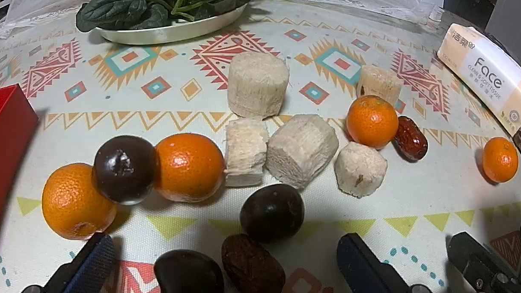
far object the small orange @ (372, 118) vs the dark round fruit @ (272, 213)	the small orange
the small orange @ (372, 118) ↔ the dark round fruit @ (272, 213) distance	8.2 cm
the dark round fruit @ (272, 213) est. width	2.7 cm
